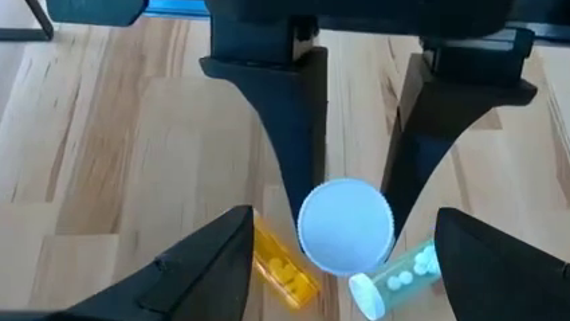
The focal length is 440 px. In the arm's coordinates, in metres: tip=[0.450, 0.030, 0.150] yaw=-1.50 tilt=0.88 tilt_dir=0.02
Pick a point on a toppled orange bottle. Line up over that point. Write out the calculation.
Toppled orange bottle: at (291, 281)
Going straight down, the gripper lands at: (351, 235)
Error right in the image ≈ -0.014 m
Error up in the image ≈ 0.023 m (as if seen from straight overhead; perspective puts the point's pixel below the landing spot)
Image right, in the arm's axes = (cos(yaw), sin(yaw)) = (cos(-1.50), sin(-1.50)) = (0.071, -0.997)
Image up, in the arm's axes = (-sin(yaw), cos(yaw)) = (0.997, 0.071)
Move = error right × image right + error up × image up = -0.014 × (0.071, -0.997) + 0.023 × (0.997, 0.071) = (0.022, 0.016) m
Target = tip + move = (0.450, 0.030) + (0.022, 0.016) = (0.472, 0.046) m
Length of the move = √(0.022² + 0.016²) = 0.027 m
Lined up to begin with (within 0.02 m)? 0.027 ≥ 0.02, so no
